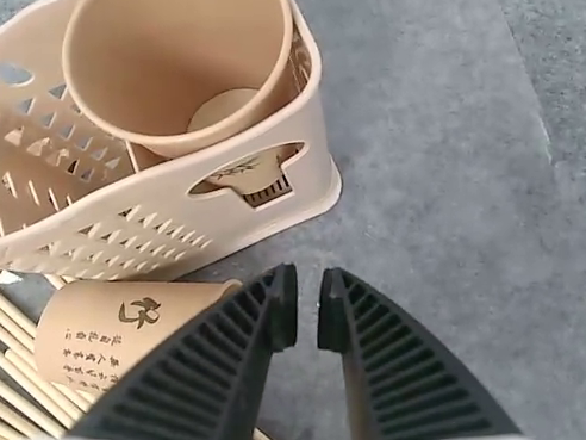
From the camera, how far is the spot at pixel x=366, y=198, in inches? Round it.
13 in
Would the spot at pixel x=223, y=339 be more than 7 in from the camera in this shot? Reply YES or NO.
NO
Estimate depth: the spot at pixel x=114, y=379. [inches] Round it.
10 in
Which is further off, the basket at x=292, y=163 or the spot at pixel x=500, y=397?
The spot at pixel x=500, y=397
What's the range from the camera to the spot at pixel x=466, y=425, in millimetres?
84 mm
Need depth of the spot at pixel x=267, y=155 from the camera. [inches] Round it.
8 in
